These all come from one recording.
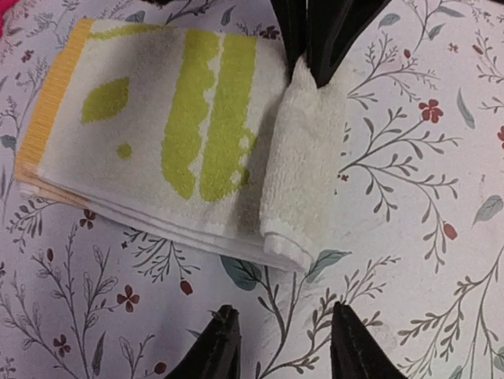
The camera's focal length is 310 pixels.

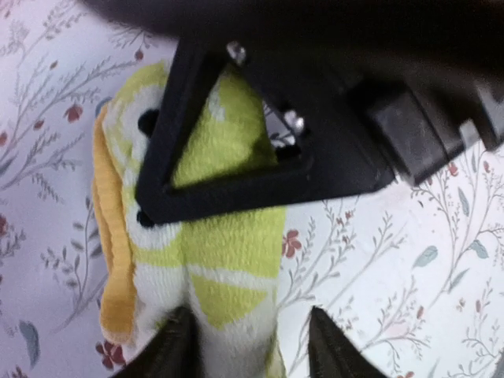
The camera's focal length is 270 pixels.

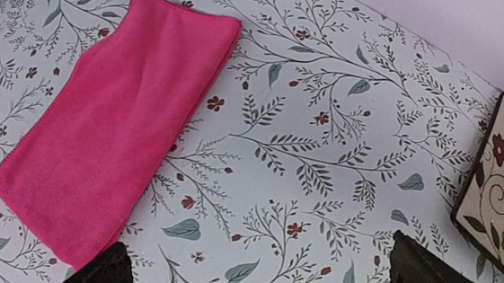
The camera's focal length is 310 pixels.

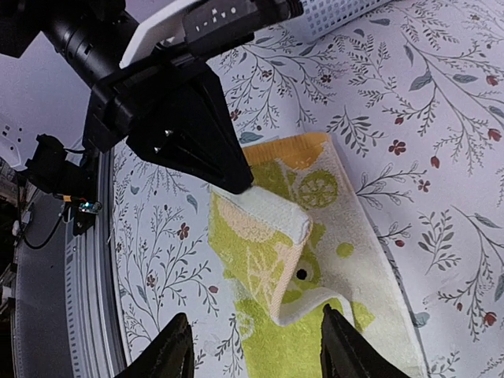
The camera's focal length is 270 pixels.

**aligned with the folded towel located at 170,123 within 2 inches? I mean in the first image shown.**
no

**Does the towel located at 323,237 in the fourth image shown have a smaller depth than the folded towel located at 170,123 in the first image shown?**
no

